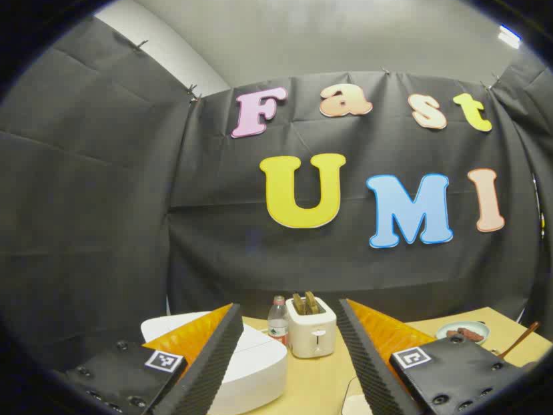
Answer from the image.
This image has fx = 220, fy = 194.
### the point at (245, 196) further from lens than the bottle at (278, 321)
yes

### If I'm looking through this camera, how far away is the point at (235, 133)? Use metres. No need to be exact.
~1.03 m

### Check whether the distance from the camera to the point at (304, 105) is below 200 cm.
yes

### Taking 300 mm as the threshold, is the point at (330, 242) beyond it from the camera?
yes

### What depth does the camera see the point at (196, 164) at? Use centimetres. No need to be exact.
~106 cm

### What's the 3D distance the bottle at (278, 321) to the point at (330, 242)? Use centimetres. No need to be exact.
~38 cm

